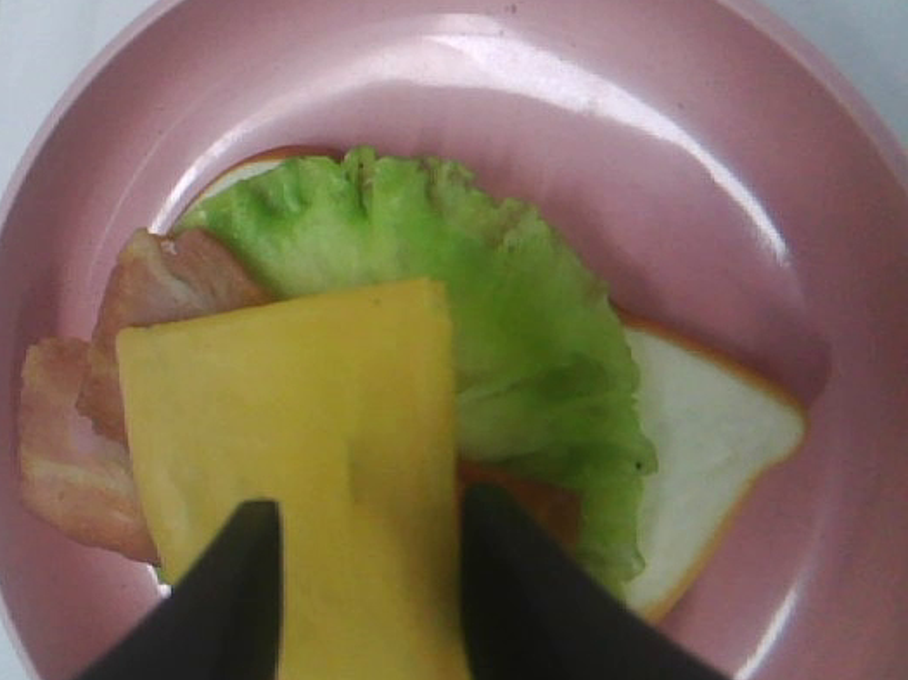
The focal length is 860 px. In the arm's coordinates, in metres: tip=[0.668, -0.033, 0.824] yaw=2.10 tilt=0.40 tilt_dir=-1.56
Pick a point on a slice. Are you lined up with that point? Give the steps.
Slice: at (310, 402)
Going straight down, the gripper lands at: (361, 550)
Offset right in the picture ≈ -0.009 m
Offset up in the picture ≈ 0.020 m
Picture right, in the arm's axes = (cos(yaw), sin(yaw)) = (cos(2.10), sin(2.10)) = (-0.505, 0.863)
Picture up, in the arm's axes = (-sin(yaw), cos(yaw)) = (-0.863, -0.505)
Move = offset right × picture right + offset up × picture up = -0.009 × (-0.505, 0.863) + 0.020 × (-0.863, -0.505) = (-0.013, -0.018) m
New position = tip + move = (0.668, -0.033) + (-0.013, -0.018) = (0.655, -0.051) m
Length of the move = √((-0.013)² + (-0.018)²) = 0.022 m
Lined up (within 0.02 m)? 0.022 ≥ 0.02, so no
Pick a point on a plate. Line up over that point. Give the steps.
Plate: at (614, 90)
Going straight down, the gripper lands at: (361, 550)
Offset right in the picture ≈ 0.027 m
Offset up in the picture ≈ 0.070 m
Picture right, in the arm's axes = (cos(yaw), sin(yaw)) = (cos(2.10), sin(2.10)) = (-0.505, 0.863)
Picture up, in the arm's axes = (-sin(yaw), cos(yaw)) = (-0.863, -0.505)
Move = offset right × picture right + offset up × picture up = 0.027 × (-0.505, 0.863) + 0.070 × (-0.863, -0.505) = (-0.074, -0.012) m
New position = tip + move = (0.668, -0.033) + (-0.074, -0.012) = (0.594, -0.045) m
Length of the move = √((-0.074)² + (-0.012)²) = 0.075 m
Already lined up (within 0.02 m)? 0.075 ≥ 0.02, so no
